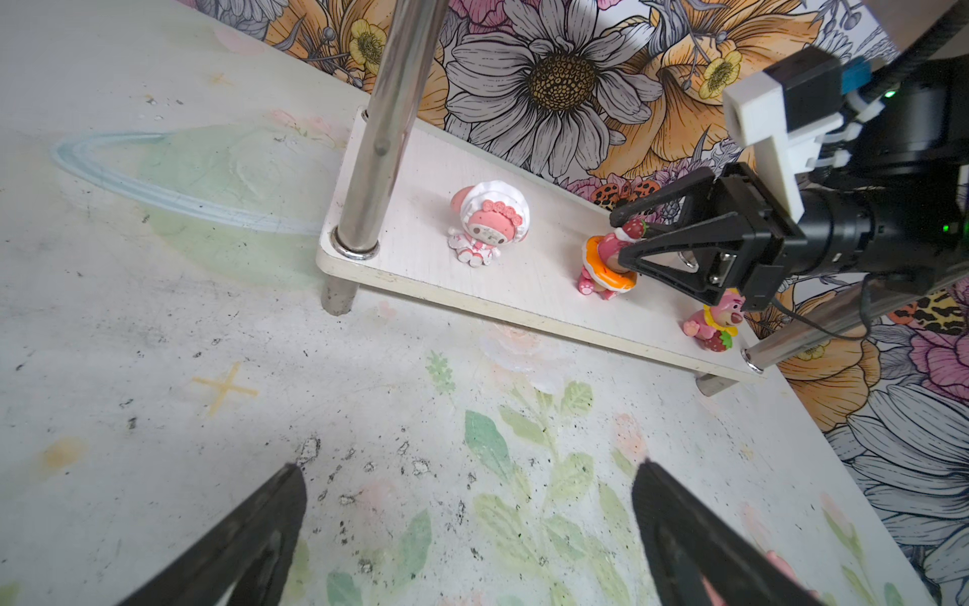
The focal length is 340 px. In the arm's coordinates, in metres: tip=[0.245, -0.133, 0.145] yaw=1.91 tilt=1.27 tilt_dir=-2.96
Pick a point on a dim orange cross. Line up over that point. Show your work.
Dim orange cross: at (227, 386)
Where the gripper would land: (352, 564)
Error right in the picture ≈ -0.090 m
Error up in the picture ≈ 0.074 m
Picture right, in the arm's axes = (cos(yaw), sin(yaw)) = (cos(1.91), sin(1.91)) = (-0.333, 0.943)
Picture up, in the arm's axes = (-sin(yaw), cos(yaw)) = (-0.943, -0.333)
Move = error right × picture right + error up × picture up = -0.090 × (-0.333, 0.943) + 0.074 × (-0.943, -0.333) = (-0.040, -0.110) m
Goal = tip + move = (0.245, -0.133) + (-0.040, -0.110) = (0.205, -0.243) m
Distance to move = √((-0.040)² + (-0.110)²) = 0.117 m
Lined up before moving (within 0.02 m)? 0.117 ≥ 0.02, so no
